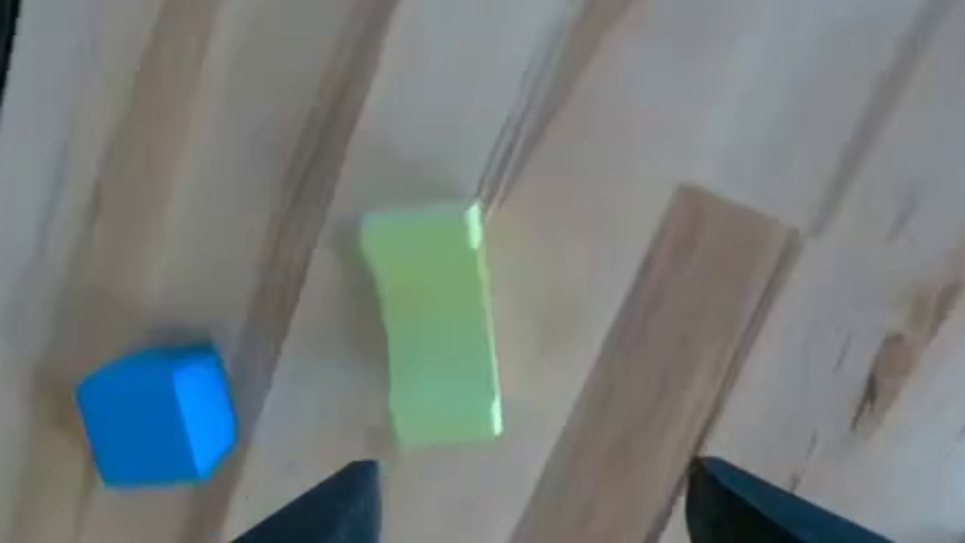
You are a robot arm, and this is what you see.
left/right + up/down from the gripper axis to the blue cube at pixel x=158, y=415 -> Left by 95mm / down by 24mm.
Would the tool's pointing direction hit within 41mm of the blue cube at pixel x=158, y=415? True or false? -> false
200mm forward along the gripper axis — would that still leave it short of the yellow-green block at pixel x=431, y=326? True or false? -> false
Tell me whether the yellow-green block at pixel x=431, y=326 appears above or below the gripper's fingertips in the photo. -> Above.
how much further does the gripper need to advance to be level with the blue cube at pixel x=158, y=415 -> Approx. 78mm.
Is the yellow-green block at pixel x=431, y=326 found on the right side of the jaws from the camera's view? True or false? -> false
